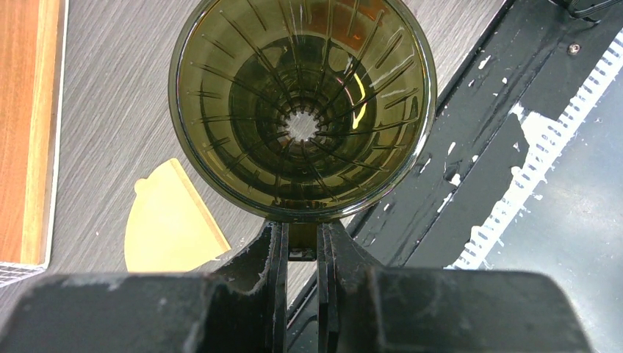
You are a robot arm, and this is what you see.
Give me the depth of point [131, 56].
[A] 3 inches [B] 6 inches [C] 13 inches [D] 27 inches
C

Is point [3, 160] more remote from the camera than point [95, 294]?
[A] Yes [B] No
A

How far away from the viewer does point [481, 145] sit?
[A] 26 inches [B] 13 inches [C] 101 inches [D] 51 inches
B

Given point [120, 260] and point [258, 256], return the one farther from the camera.
[A] point [120, 260] [B] point [258, 256]
A

Tell me how far into the scene point [469, 46] sits, measured from the camera.
[A] 13 inches [B] 8 inches [C] 4 inches [D] 22 inches
A

